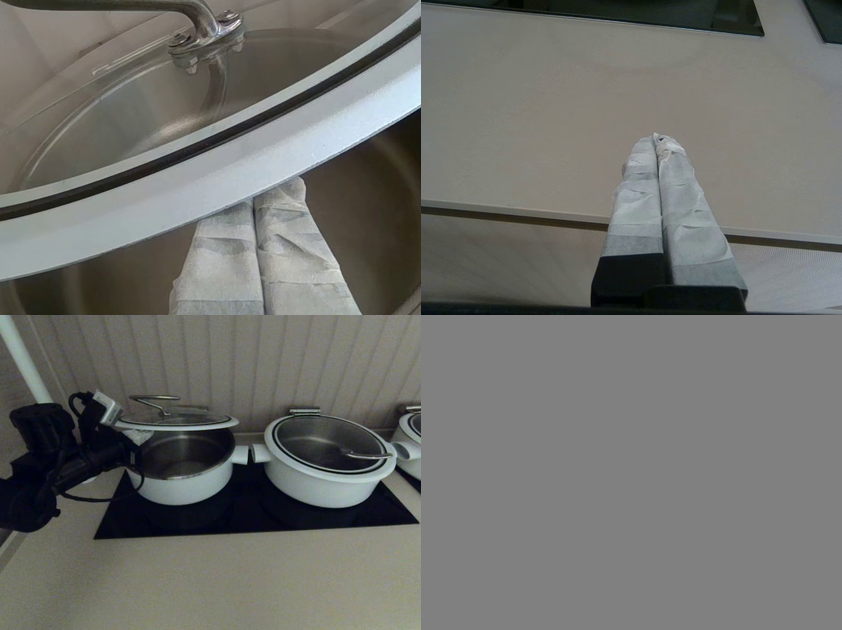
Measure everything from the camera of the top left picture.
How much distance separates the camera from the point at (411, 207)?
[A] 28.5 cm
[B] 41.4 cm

[A] 28.5 cm

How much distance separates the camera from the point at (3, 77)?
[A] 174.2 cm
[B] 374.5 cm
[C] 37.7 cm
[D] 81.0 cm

[C] 37.7 cm

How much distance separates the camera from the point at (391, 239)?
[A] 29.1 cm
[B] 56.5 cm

[A] 29.1 cm

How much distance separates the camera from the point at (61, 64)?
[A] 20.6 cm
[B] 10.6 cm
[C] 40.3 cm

[C] 40.3 cm

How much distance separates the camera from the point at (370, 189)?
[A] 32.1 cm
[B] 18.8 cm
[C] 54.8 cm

[A] 32.1 cm

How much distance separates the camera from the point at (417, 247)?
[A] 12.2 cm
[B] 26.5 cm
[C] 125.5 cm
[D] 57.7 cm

[B] 26.5 cm

